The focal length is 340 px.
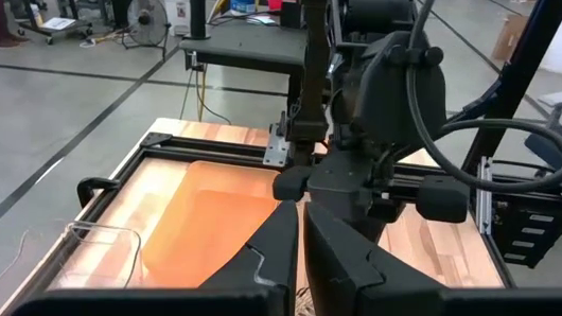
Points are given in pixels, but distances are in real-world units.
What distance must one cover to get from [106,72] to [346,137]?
3460 millimetres

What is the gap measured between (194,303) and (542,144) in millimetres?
2169

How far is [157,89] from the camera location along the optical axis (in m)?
2.97

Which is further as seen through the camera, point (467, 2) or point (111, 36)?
point (467, 2)

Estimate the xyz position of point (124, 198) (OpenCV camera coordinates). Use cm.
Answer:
(-31.5, 8.2, 67.7)

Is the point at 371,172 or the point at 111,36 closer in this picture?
the point at 371,172

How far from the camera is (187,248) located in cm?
58.8

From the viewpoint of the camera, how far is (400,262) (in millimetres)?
67

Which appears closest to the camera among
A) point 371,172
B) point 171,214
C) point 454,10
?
point 371,172

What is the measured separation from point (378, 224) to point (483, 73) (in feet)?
12.45

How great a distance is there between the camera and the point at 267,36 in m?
1.13

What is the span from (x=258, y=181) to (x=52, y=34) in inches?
159.68

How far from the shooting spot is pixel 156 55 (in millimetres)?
3594

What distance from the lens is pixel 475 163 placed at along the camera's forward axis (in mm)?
712

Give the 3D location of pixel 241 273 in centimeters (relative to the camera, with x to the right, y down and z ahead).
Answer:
(-0.7, 2.1, 6.3)

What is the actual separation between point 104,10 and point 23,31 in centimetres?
89.7

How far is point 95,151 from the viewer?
7.266ft

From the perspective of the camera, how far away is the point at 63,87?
2.91 meters

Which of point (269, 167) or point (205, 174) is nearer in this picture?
point (205, 174)

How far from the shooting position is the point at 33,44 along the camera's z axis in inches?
144.83

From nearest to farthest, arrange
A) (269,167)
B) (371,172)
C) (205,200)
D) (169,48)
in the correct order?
(371,172), (205,200), (269,167), (169,48)

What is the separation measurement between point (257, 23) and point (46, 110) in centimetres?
221.6

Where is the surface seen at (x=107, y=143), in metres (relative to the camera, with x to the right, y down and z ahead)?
(-1.183, -0.098, 2.288)
